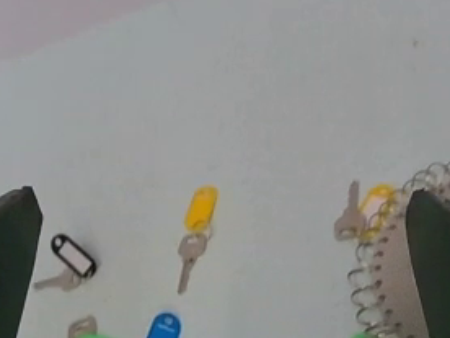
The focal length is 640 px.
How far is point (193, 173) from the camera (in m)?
0.58
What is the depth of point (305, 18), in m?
0.65
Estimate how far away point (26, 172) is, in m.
0.69
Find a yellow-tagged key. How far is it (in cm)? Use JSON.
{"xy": [199, 211], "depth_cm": 54.3}
